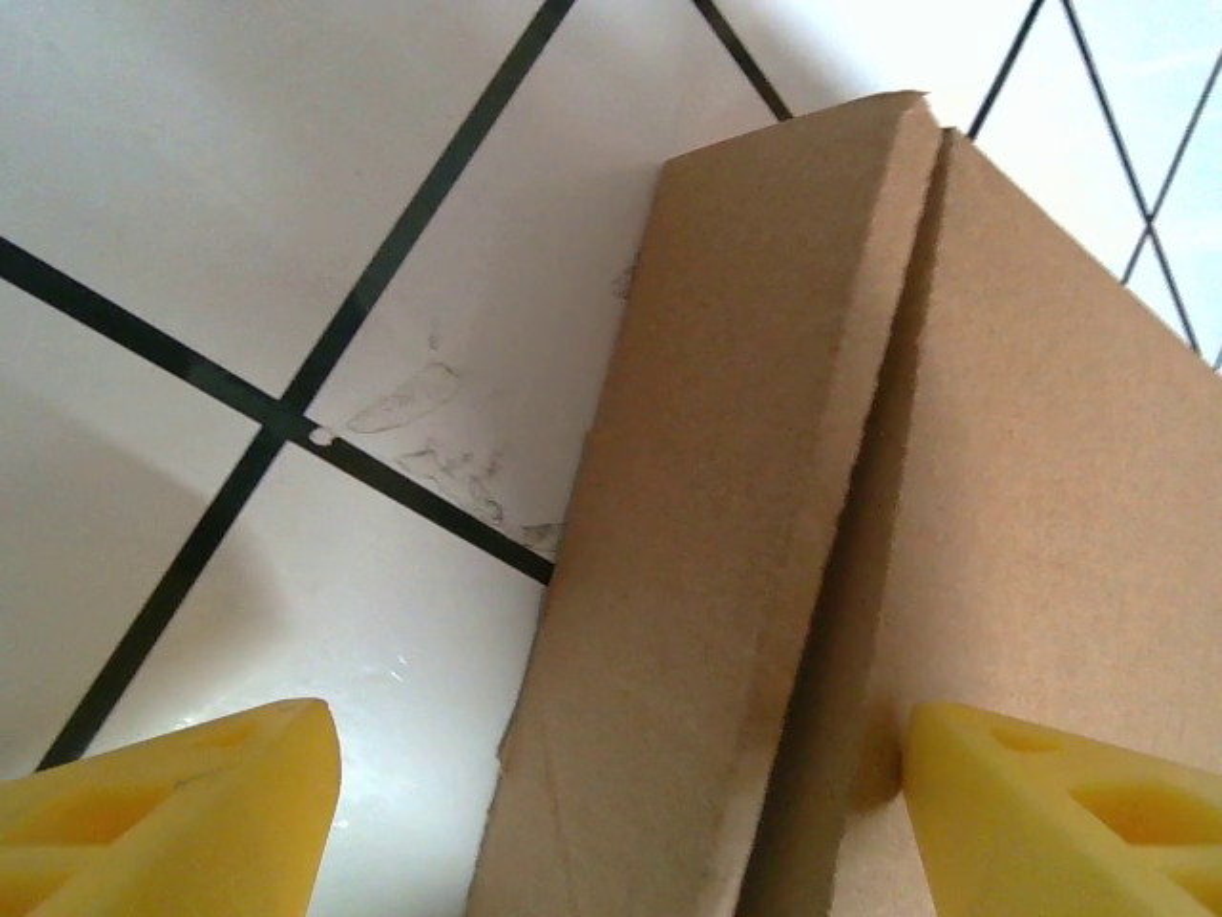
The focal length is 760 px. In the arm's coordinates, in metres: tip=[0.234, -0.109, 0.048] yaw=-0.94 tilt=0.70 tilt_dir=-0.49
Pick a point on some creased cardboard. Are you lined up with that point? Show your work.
Creased cardboard: pixel (722, 440)
Where the gripper would land if lowered vertically: (471, 636)
Error right in the image ≈ 0.021 m
Error up in the image ≈ 0.035 m
Image right, in the arm's axes = (cos(yaw), sin(yaw)) = (cos(-0.94), sin(-0.94)) = (0.590, -0.808)
Image up, in the arm's axes = (-sin(yaw), cos(yaw)) = (0.808, 0.590)
Move = error right * image right + error up * image up = 0.021 * (0.590, -0.808) + 0.035 * (0.808, 0.590) = (0.041, 0.004) m
Goal = tip + move = (0.234, -0.109) + (0.041, 0.004) = (0.275, -0.105) m
Distance to move = sqrt(0.041^2 + 0.004^2) = 0.041 m
Lined up (within 0.02 m)? 0.041 >= 0.02, so no
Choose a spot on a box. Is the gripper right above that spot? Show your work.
Box: pixel (871, 430)
Where the gripper would land if lowered vertically: (471, 636)
Error right in the image ≈ 0.031 m
Error up in the image ≈ 0.037 m
Image right, in the arm's axes = (cos(yaw), sin(yaw)) = (cos(-0.94), sin(-0.94)) = (0.590, -0.808)
Image up, in the arm's axes = (-sin(yaw), cos(yaw)) = (0.808, 0.590)
Move = error right * image right + error up * image up = 0.031 * (0.590, -0.808) + 0.037 * (0.808, 0.590) = (0.048, -0.003) m
Goal = tip + move = (0.234, -0.109) + (0.048, -0.003) = (0.282, -0.112) m
Distance to move = sqrt(0.048^2 + (-0.003)^2) = 0.048 m
Lined up (within 0.02 m)? 0.048 >= 0.02, so no
